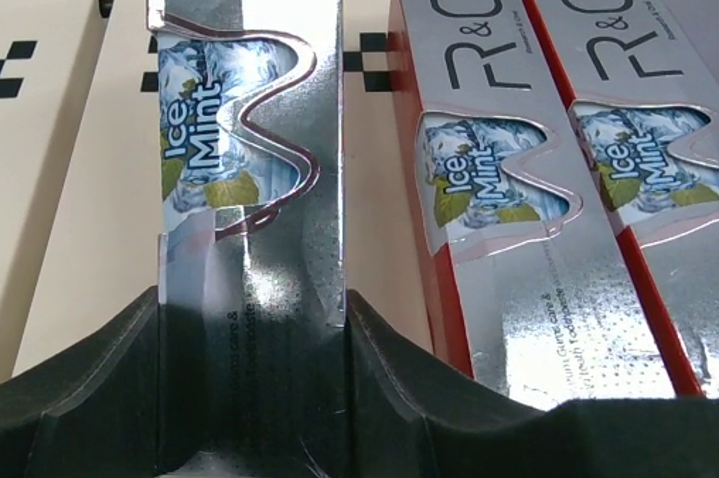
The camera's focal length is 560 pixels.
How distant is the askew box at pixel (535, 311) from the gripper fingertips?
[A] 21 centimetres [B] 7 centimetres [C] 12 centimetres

B

